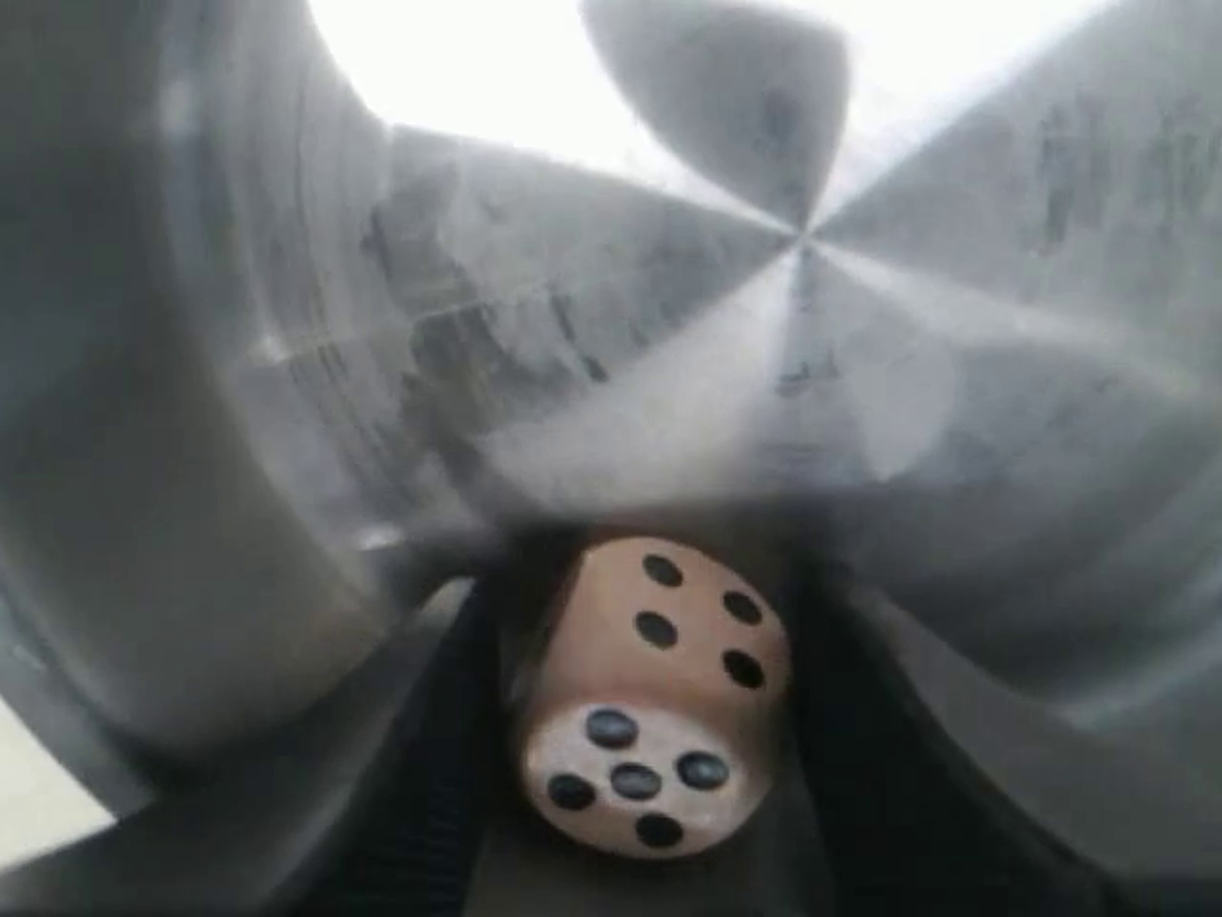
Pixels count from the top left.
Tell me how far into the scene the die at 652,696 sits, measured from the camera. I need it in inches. Approximately 4.1 inches.
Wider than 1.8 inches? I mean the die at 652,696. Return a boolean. False
